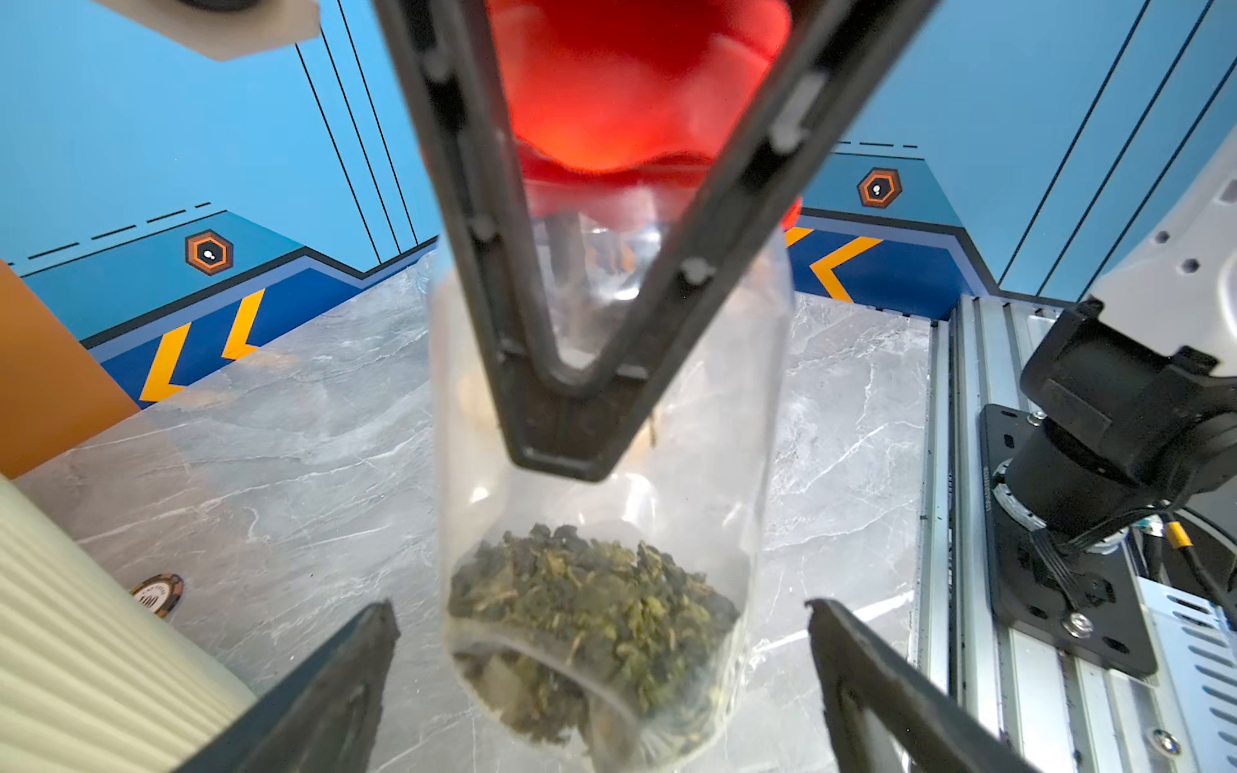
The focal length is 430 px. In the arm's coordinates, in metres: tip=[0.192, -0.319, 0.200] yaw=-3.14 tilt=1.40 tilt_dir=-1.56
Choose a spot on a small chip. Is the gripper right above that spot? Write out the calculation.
Small chip: at (156, 594)
Where the gripper would land: (605, 623)
Offset right in the picture ≈ -0.323 m
Offset up in the picture ≈ 0.113 m
Picture right, in the arm's axes = (cos(yaw), sin(yaw)) = (cos(-3.14), sin(-3.14)) = (-1.000, -0.002)
Picture up, in the arm's axes = (-sin(yaw), cos(yaw)) = (0.002, -1.000)
Move = offset right × picture right + offset up × picture up = -0.323 × (-1.000, -0.002) + 0.113 × (0.002, -1.000) = (0.323, -0.112) m
Target = tip + move = (0.192, -0.319) + (0.323, -0.112) = (0.515, -0.431) m
Distance to move = √(0.323² + (-0.112)²) = 0.342 m
Lined up (within 0.02 m)? 0.342 ≥ 0.02, so no
